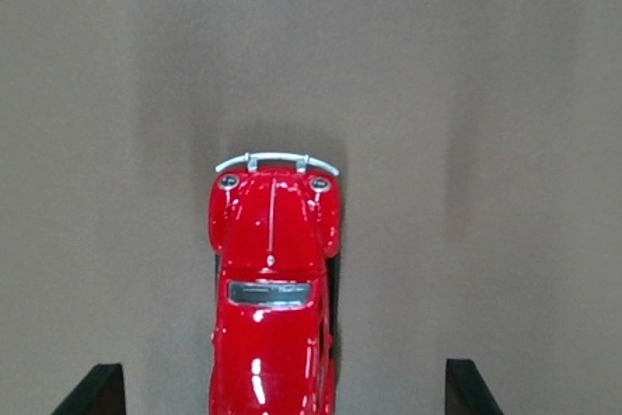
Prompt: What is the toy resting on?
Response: The toy is resting on a plain grey-brown surface.

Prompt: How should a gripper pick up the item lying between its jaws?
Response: Grip it gently by both sides.

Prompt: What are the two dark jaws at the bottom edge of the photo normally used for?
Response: They are normally used for gripping and picking up objects.

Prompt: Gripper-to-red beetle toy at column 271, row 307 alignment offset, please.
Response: 0.6 cm left / 1.7 cm up

